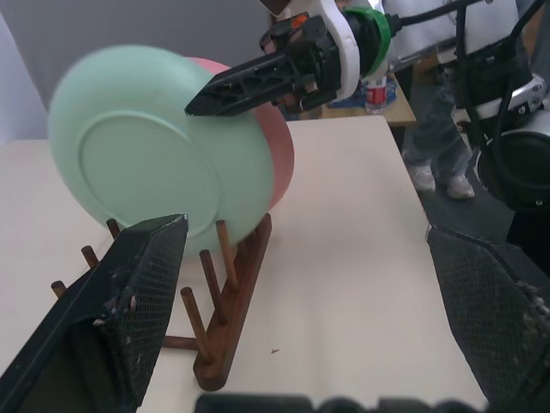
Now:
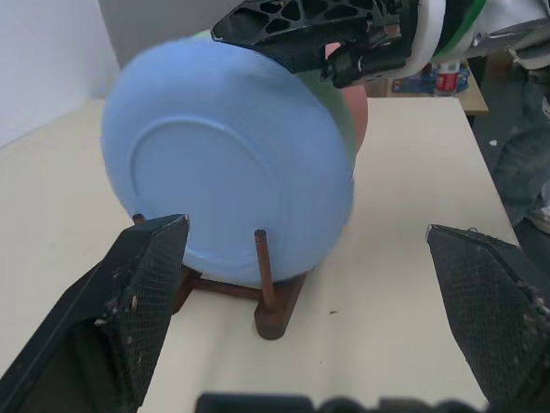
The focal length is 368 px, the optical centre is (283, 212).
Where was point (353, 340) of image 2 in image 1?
[303, 380]
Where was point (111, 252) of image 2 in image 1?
on the gripper
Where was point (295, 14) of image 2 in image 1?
moved
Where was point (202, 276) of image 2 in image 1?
hidden
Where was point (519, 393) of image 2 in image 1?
on the gripper
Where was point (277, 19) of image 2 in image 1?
moved
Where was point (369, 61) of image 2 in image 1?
moved
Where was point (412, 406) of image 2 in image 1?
on the gripper
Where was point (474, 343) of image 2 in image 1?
on the gripper
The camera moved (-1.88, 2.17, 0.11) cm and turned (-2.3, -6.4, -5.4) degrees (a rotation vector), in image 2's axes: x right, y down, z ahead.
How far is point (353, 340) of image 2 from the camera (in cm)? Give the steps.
Same point in image 1: (303, 380)
Lens distortion: small
Corrected for the turn = (303, 380) rotated by (2.3, 6.4, 5.4) degrees = (329, 367)
Shift in y = 367 - 340 = 27 px
Pixels from centre = 367 - 212 = 155 px
Depth = (focal length · move down - pixels from centre · move ahead) / shift = (368 · 2.17 - 155 · 0.11) / 27 = (798.56 - 17.05) / 27 = 781.51 / 27 = 28.9 cm
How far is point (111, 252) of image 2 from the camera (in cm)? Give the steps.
Same point in image 1: it moves with the camera, so can't triangulate
Depth ≈ 7.2 cm
